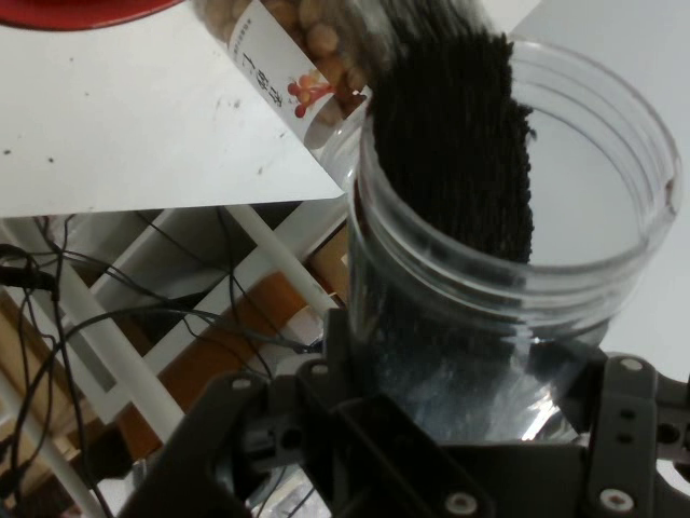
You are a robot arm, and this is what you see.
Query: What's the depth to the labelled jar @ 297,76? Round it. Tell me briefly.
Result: Estimated at 1 ft.
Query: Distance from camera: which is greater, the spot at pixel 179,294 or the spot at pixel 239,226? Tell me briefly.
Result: the spot at pixel 179,294
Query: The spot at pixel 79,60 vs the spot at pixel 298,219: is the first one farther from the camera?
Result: no
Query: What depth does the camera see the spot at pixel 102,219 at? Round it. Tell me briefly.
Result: About 5 ft from the camera.
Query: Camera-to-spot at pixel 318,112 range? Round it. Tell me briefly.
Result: Estimated at 1 ft.
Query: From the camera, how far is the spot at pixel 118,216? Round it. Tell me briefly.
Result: 5 ft or so.
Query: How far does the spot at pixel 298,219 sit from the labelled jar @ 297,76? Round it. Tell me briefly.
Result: approx 3 ft
